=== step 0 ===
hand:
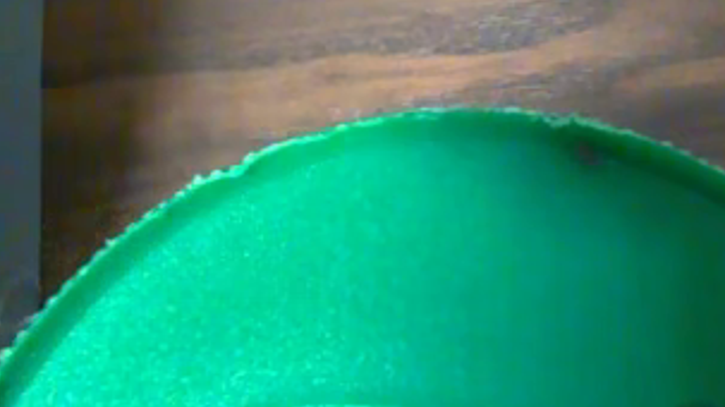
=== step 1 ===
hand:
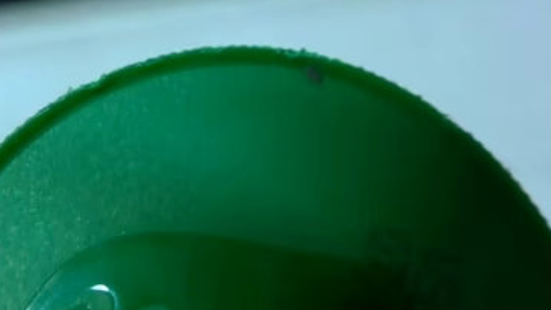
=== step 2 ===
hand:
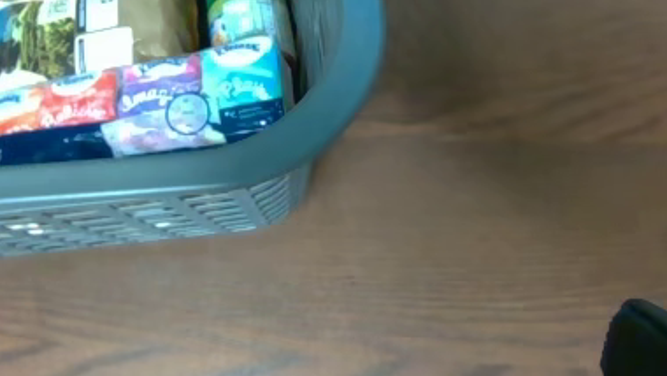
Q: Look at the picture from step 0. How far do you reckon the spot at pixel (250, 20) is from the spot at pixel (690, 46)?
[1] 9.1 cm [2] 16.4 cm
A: 1
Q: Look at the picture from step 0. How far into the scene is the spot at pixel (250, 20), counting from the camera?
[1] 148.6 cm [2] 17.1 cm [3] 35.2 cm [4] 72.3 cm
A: 2
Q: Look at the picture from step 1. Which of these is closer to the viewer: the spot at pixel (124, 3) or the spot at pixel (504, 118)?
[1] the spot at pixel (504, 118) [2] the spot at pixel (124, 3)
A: 2
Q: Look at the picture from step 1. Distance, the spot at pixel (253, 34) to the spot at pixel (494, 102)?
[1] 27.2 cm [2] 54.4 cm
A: 1
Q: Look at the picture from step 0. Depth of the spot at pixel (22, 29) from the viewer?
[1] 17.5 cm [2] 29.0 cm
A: 1
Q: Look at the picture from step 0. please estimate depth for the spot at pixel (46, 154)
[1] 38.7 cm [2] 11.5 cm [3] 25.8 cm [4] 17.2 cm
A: 4
